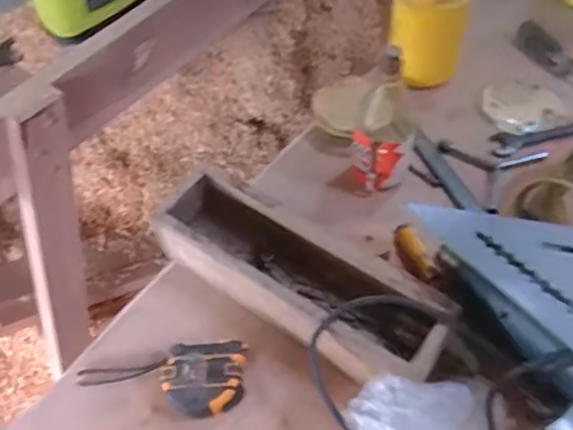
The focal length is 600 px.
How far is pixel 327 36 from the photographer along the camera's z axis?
65.24 inches

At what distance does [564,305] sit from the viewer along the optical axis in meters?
0.484

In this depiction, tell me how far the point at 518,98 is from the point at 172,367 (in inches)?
22.52

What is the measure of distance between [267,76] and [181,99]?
0.220 m

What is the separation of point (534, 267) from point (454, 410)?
0.460ft

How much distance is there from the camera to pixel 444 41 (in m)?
0.767

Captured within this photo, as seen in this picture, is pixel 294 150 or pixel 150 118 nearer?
pixel 294 150

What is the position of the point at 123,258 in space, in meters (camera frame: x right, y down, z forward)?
(-0.363, 0.098, 1.344)

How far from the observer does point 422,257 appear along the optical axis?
63.7 cm

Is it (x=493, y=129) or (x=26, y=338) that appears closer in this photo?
(x=493, y=129)

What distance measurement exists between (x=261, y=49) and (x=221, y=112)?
0.179 m

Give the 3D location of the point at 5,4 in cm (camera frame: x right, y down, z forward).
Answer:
(-50.9, -38.2, 109.0)

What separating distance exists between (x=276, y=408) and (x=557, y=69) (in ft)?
1.978

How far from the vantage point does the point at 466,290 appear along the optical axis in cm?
59.7

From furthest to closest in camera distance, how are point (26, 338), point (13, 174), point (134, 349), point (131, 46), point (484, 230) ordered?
1. point (26, 338)
2. point (131, 46)
3. point (13, 174)
4. point (134, 349)
5. point (484, 230)

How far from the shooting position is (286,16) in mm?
1479

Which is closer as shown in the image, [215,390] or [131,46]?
[215,390]

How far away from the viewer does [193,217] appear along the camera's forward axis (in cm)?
68.9

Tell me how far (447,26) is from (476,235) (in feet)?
1.077

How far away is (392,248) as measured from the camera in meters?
0.642

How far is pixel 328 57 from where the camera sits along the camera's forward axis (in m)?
1.684

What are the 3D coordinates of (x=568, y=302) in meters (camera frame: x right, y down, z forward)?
(0.231, 0.071, 0.492)

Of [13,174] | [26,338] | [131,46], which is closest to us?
[13,174]
